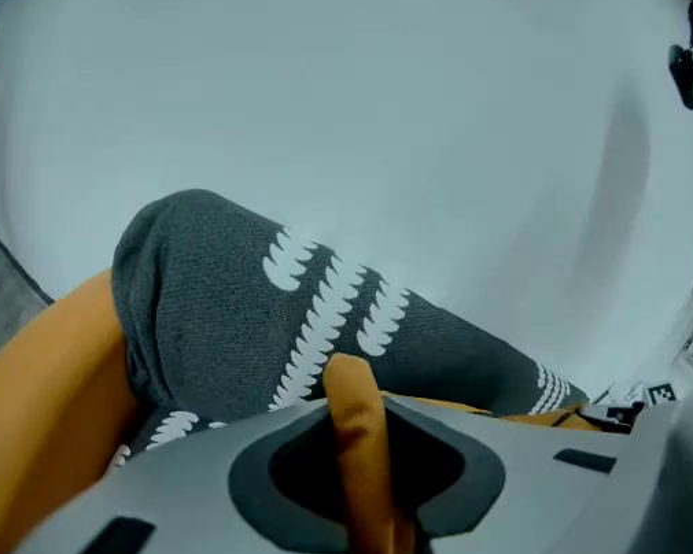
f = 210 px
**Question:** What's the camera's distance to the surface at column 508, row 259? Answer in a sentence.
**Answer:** The distance from the camera to the surface at column 508, row 259 is 28.1 centimetres.

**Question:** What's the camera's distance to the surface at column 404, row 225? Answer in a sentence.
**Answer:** The distance from the camera to the surface at column 404, row 225 is 26.1 centimetres.

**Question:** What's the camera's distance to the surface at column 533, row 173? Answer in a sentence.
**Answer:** The distance from the camera to the surface at column 533, row 173 is 22.6 centimetres.

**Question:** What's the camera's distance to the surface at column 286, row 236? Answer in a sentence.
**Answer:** The distance from the camera to the surface at column 286, row 236 is 22.8 centimetres.

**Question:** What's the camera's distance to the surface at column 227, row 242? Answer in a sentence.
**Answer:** The distance from the camera to the surface at column 227, row 242 is 20.5 centimetres.

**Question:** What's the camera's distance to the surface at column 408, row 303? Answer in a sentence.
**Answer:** The distance from the camera to the surface at column 408, row 303 is 25.2 centimetres.

